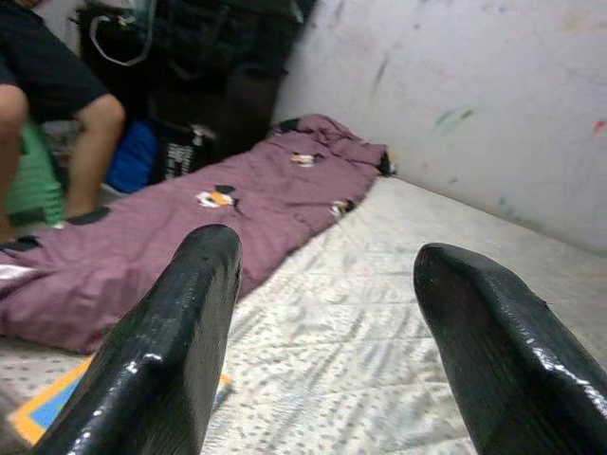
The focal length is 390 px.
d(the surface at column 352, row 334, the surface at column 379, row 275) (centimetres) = 21
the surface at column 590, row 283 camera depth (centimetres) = 105
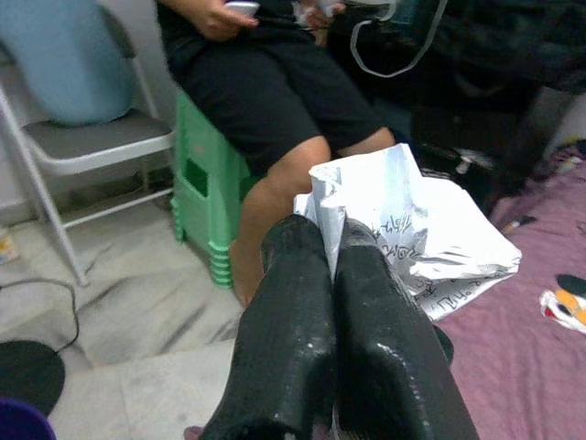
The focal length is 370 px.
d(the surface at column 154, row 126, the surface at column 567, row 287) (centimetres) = 103
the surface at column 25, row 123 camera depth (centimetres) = 103
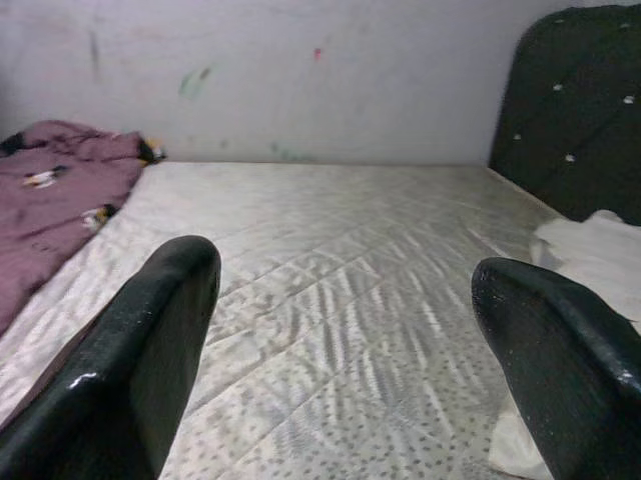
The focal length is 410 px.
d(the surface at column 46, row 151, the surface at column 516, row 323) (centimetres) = 151
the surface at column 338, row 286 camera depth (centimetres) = 80
